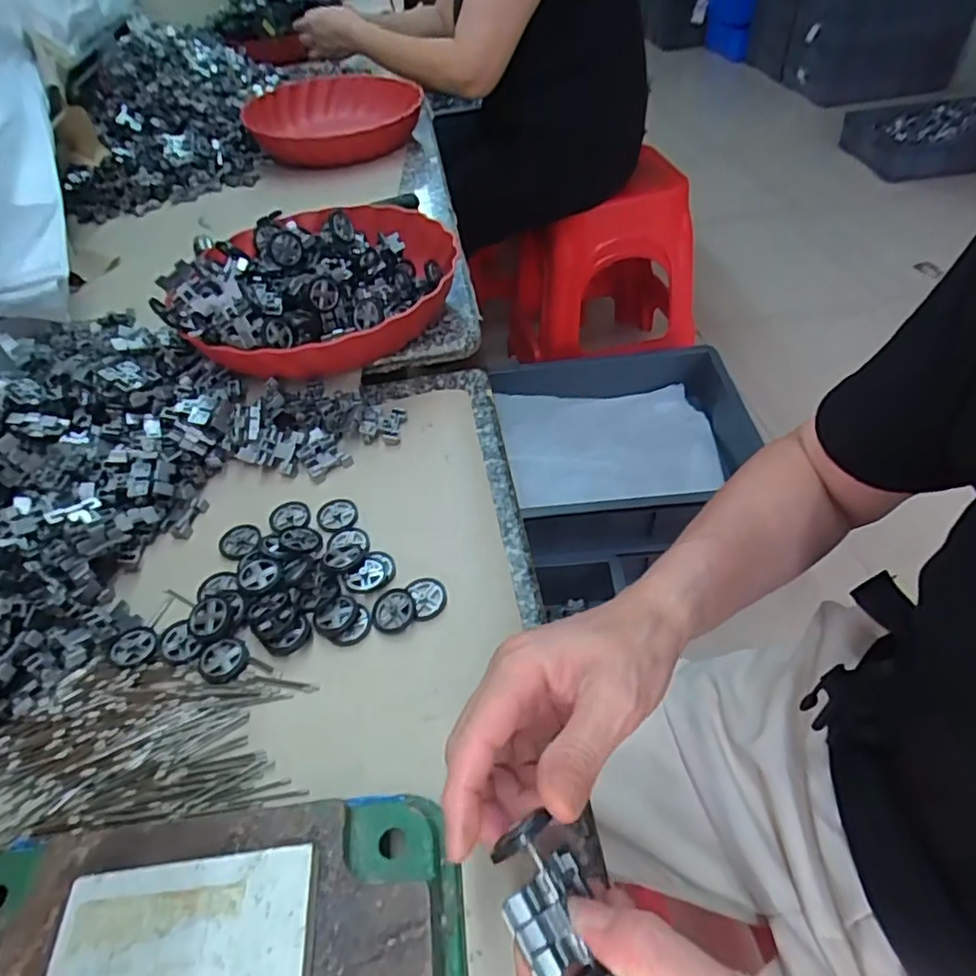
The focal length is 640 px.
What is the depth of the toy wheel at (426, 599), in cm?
38.2
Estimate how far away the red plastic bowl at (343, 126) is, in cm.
91.0
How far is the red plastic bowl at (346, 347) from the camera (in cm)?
54.8
